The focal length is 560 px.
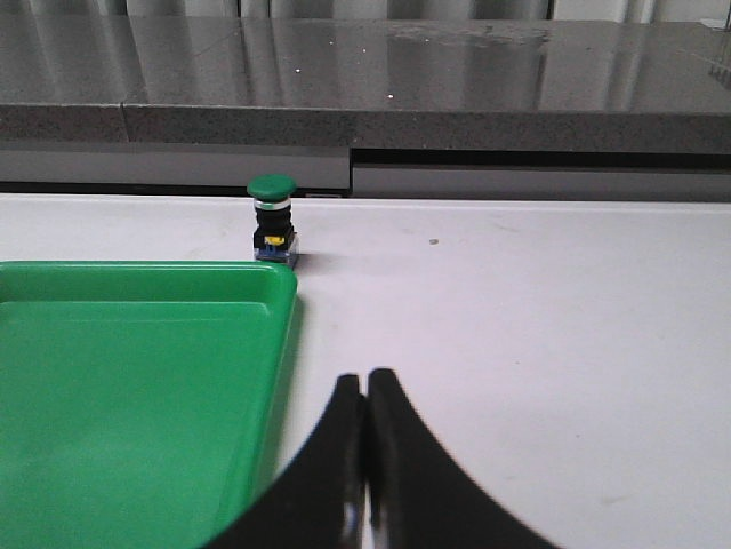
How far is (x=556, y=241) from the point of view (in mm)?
518

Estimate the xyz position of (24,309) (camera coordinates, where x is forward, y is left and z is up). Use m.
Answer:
(0.423, 0.251, -0.036)

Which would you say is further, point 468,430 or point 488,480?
point 468,430

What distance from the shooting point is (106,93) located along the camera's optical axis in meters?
0.580

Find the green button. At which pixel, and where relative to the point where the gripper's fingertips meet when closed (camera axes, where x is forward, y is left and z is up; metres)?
(272, 219), offset (0.329, 0.074, 0.065)

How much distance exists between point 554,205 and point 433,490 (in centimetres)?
55.2

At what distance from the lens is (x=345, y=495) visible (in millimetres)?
71

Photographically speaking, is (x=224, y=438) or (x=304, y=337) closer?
(x=224, y=438)

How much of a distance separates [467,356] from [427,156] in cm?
27.4

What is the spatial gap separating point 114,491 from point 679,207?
562 millimetres

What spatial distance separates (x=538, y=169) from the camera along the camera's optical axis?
1.927 ft

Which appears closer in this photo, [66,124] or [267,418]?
[267,418]

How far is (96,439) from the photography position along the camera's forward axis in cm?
31.9

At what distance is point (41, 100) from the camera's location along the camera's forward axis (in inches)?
22.00

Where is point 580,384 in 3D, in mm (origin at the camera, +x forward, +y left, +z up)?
(361, -140, -79)

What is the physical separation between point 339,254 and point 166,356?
178 millimetres

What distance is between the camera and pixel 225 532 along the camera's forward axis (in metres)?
0.064

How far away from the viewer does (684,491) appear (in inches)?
11.58
